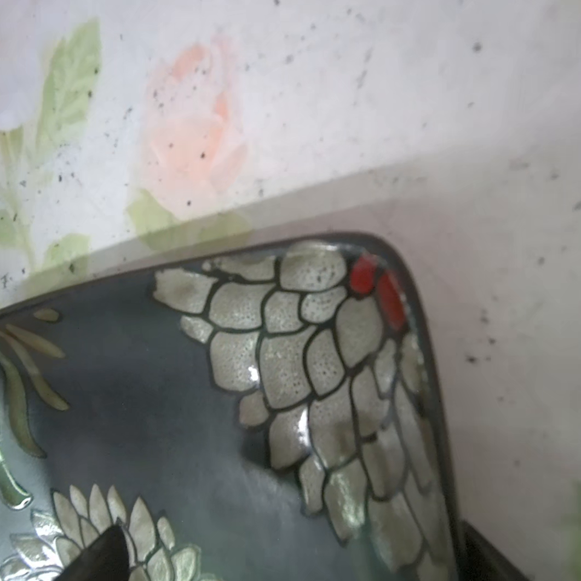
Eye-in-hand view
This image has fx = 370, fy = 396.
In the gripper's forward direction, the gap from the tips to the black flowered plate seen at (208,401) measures 28 mm.
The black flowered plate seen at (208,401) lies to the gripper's left.
